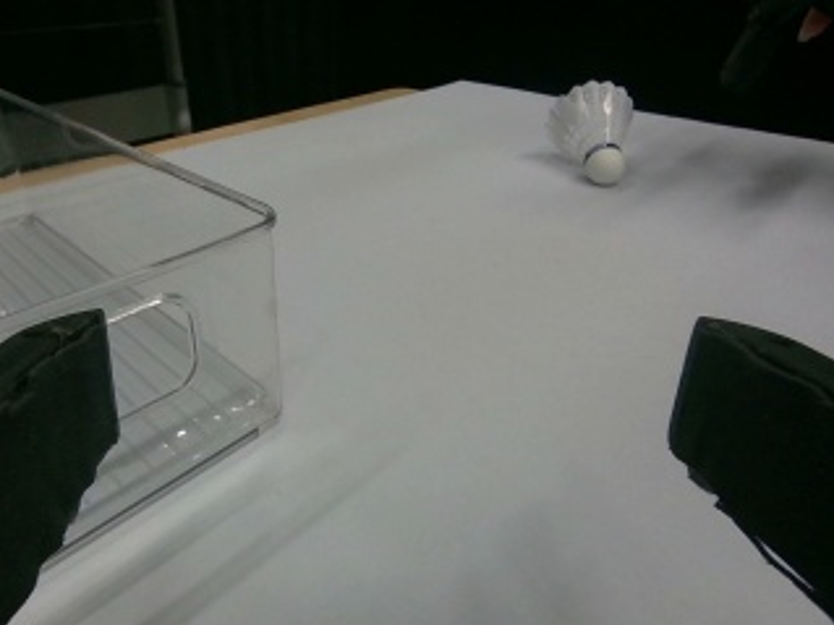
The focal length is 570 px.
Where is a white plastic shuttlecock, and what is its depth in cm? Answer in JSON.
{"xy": [592, 111], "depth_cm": 41.7}
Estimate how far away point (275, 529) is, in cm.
16.7
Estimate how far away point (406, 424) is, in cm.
20.4
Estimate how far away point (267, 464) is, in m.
0.19
